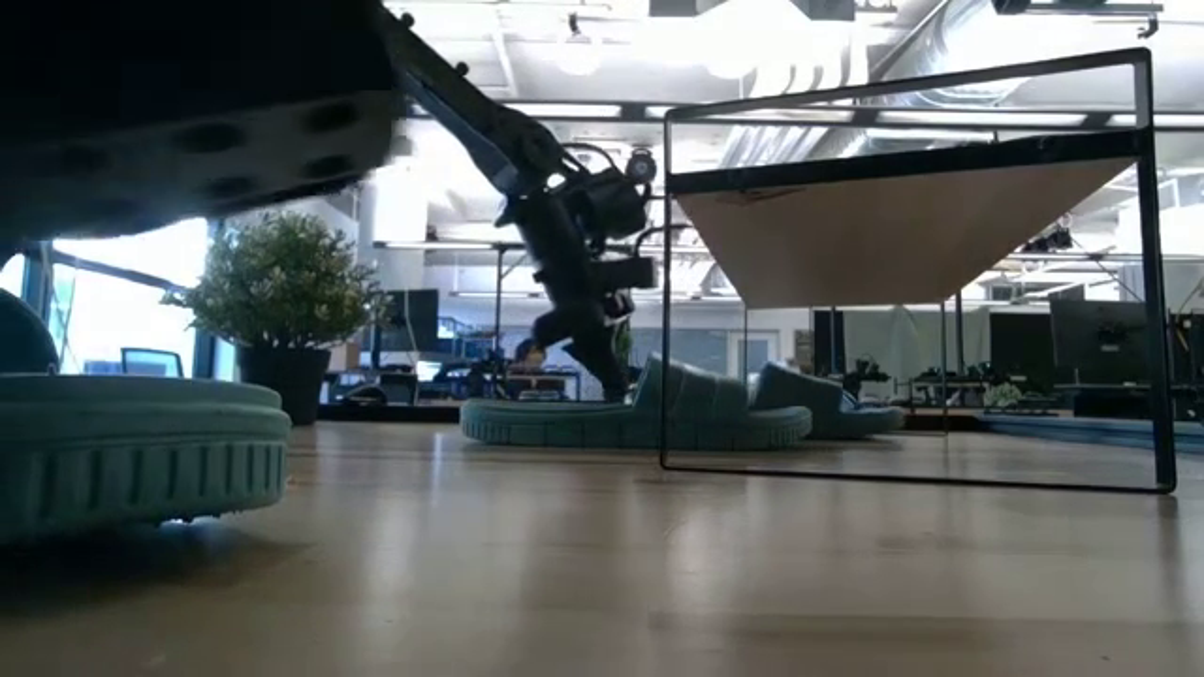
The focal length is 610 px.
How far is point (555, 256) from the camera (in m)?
0.600
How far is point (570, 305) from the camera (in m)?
0.537
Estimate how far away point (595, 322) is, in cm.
53.4
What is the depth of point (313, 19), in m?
0.542
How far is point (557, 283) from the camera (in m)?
0.603
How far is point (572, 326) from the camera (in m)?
0.536
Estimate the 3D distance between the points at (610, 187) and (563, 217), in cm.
7.5
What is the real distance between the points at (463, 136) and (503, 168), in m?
0.048
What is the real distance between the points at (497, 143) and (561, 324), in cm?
18.3
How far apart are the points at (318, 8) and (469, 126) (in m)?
0.147
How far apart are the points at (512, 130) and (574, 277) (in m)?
0.150
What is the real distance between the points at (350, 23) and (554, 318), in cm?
29.8
